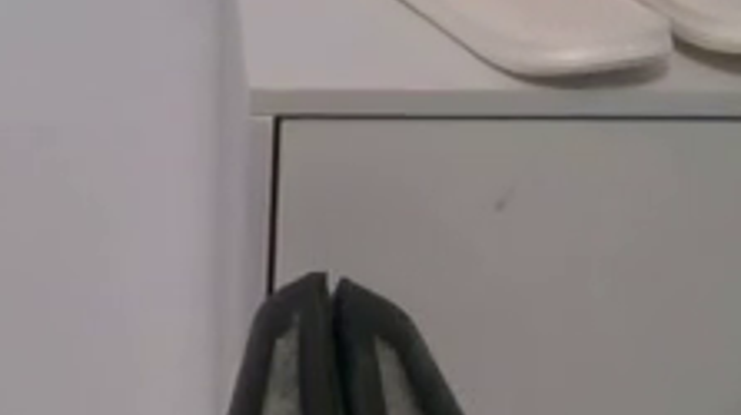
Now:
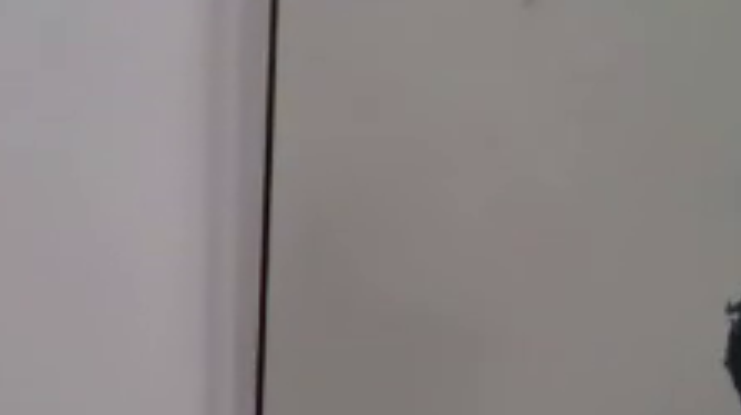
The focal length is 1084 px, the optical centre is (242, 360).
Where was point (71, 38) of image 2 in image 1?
[88, 158]
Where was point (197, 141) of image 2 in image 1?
[205, 252]
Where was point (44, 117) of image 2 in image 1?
[62, 228]
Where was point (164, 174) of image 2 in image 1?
[173, 278]
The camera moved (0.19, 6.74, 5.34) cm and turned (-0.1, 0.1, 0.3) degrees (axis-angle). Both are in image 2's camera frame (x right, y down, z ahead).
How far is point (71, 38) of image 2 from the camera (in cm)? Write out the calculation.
Same point in image 1: (88, 158)
Lens distortion: small
Without the rotation = (88, 158) rotated by (0.1, -0.1, -0.3) degrees = (85, 157)
Parallax in y = 157 − 38 = 119 px
Pixels from centre = 157 − 360 = -203 px
Depth = (focal length × move down − pixels from centre × move ahead) ÷ parallax = (1084 × 6.74 − (-203) × 5.34) ÷ 119 = (7306.16 − (-1084.02)) ÷ 119 = 8390.18 ÷ 119 = 70.5 cm
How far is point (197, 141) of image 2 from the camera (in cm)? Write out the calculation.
Same point in image 1: (205, 252)
Lens distortion: small
Without the rotation = (205, 252) rotated by (0.1, -0.1, -0.3) degrees = (203, 250)
Parallax in y = 250 − 141 = 109 px
Pixels from centre = 250 − 360 = -110 px
Depth = (focal length × move down − pixels from centre × move ahead) ÷ parallax = (1084 × 6.74 − (-110) × 5.34) ÷ 109 = (7306.16 − (-587.4)) ÷ 109 = 7893.56 ÷ 109 = 72.4 cm
